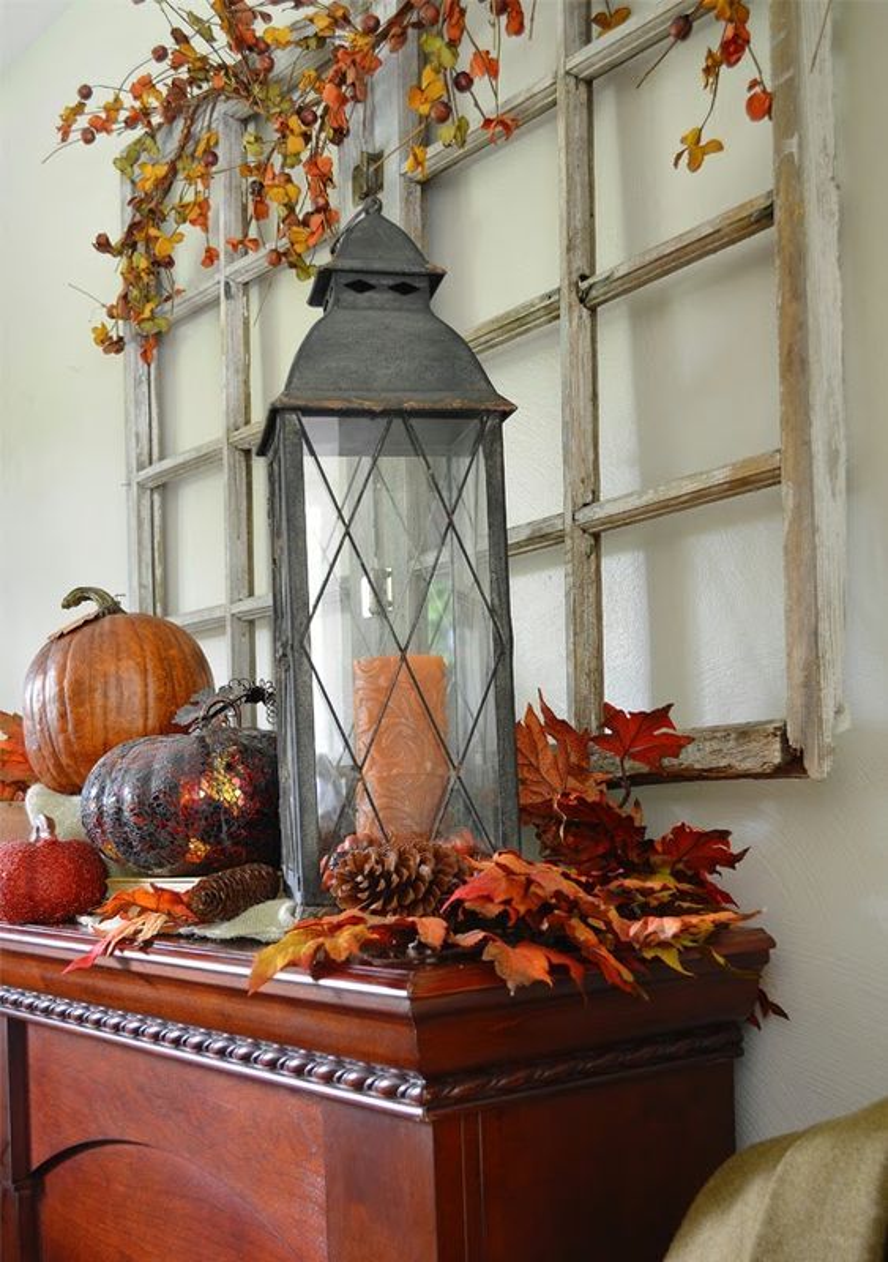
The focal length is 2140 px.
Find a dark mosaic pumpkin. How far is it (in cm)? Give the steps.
Pixel: (186, 802)
Opposite edges: (82, 813), (276, 792)
Apparent size = √((276 − 82)² + (813 − 792)²) = 195 px
Physical size ≈ 17.8 cm
Distance from the camera = focal length × physical size ÷ apparent size = 2140 × 17.8 ÷ 195 = 195.3 cm
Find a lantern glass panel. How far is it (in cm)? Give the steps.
Pixel: (401, 625)
Opposite edges: (391, 417), (414, 836)
Apparent size = √((414 − 391)² + (836 − 417)²) = 420 px
Physical size ≈ 34.8 cm
Distance from the camera = focal length × physical size ÷ apparent size = 2140 × 34.8 ÷ 420 = 177.3 cm
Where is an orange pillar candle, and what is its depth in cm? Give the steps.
Pixel: (401, 745)
Opposite edges: (399, 658), (399, 836)
Apparent size = 836 − 658 = 178 px
Physical size ≈ 14.5 cm
Distance from the camera = focal length × physical size ÷ apparent size = 2140 × 14.5 ÷ 178 = 174.3 cm
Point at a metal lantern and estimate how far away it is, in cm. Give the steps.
Pixel: (387, 568)
Opposite edges: (373, 199), (396, 838)
Apparent size = √((396 − 373)² + (838 − 199)²) = 639 px
Physical size ≈ 53.0 cm
Distance from the camera = focal length × physical size ÷ apparent size = 2140 × 53.0 ÷ 639 = 177.5 cm
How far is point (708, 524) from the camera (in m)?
1.908
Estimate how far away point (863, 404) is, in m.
1.757
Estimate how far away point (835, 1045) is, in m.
1.755
